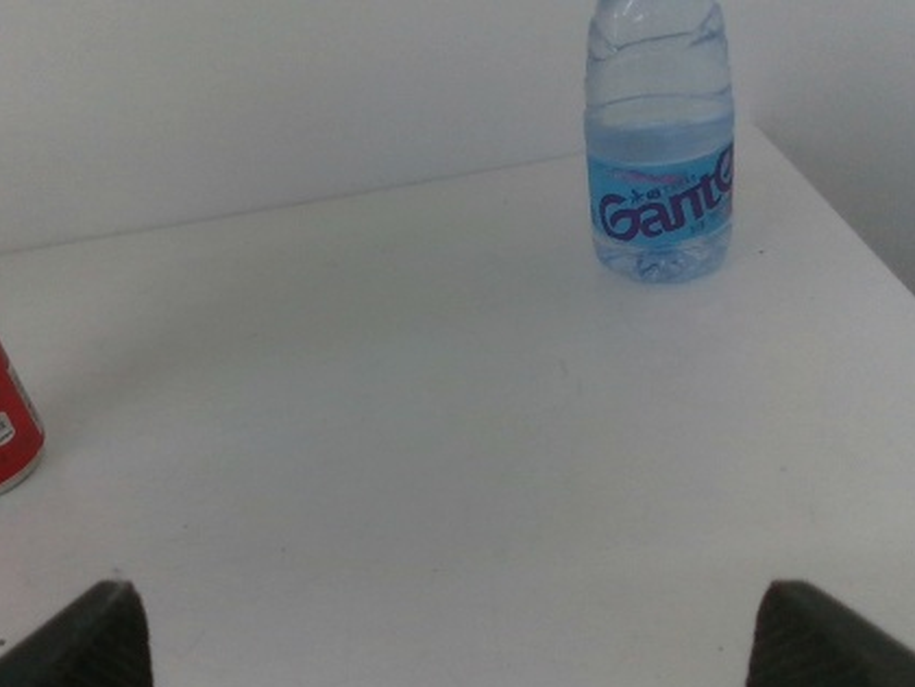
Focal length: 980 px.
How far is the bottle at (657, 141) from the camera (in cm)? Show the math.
Physical size ≈ 6.3 cm
Edges: (587, 141), (733, 141)
Size in the image = 733 - 587 = 146 px
Distance = focal length × physical size / size in the image = 980 × 6.3 / 146 = 42.3 cm
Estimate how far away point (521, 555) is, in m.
0.332
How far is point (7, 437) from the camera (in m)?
0.409
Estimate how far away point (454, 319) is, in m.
0.472
